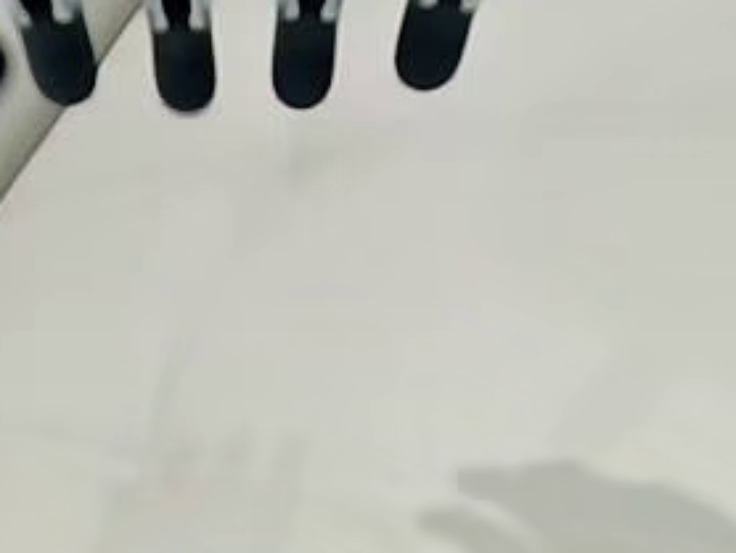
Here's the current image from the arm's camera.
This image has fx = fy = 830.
From where the picture was taken, the spot at x=1, y=504 is about 37.2cm away.
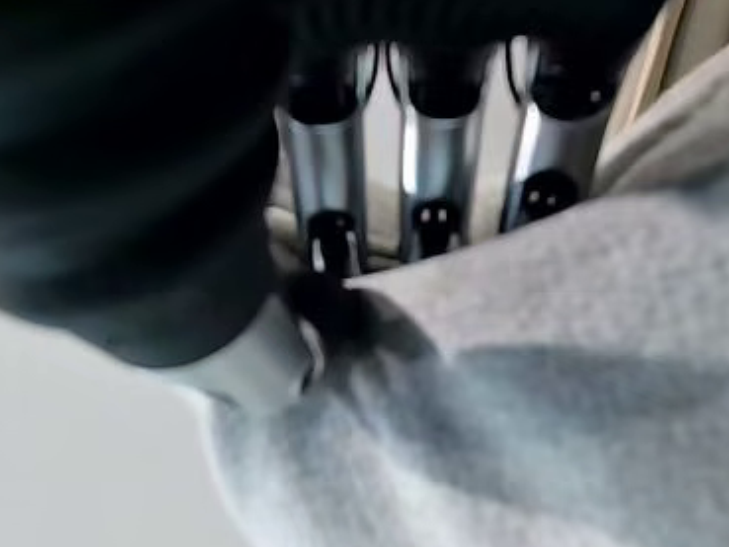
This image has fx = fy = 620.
From where the picture was taken, the spot at x=413, y=151 is about 10.9cm away.
